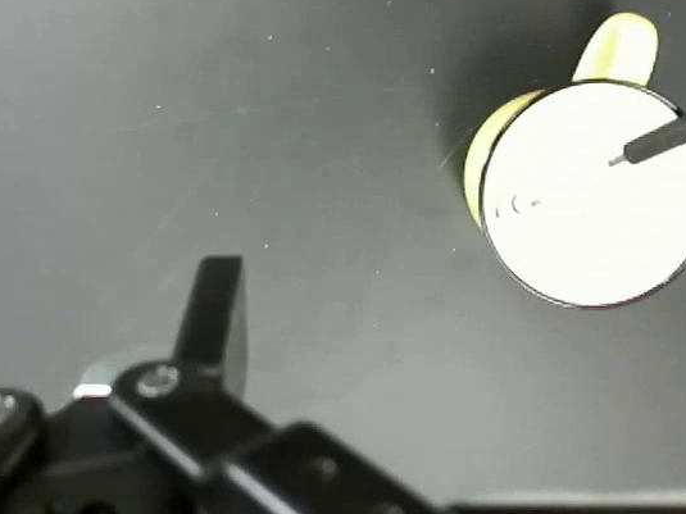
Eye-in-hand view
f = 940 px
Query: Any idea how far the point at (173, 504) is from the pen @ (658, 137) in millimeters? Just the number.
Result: 310
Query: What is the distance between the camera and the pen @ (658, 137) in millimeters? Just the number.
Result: 379
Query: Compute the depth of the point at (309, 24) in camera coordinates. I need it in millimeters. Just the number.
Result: 455
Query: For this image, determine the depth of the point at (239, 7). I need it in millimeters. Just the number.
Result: 453
